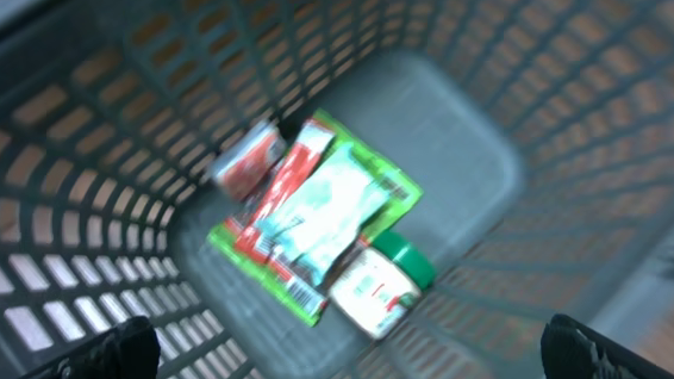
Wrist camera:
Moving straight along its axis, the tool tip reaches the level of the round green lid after 22.2 cm.
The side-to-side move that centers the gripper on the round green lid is 3.8 cm right.
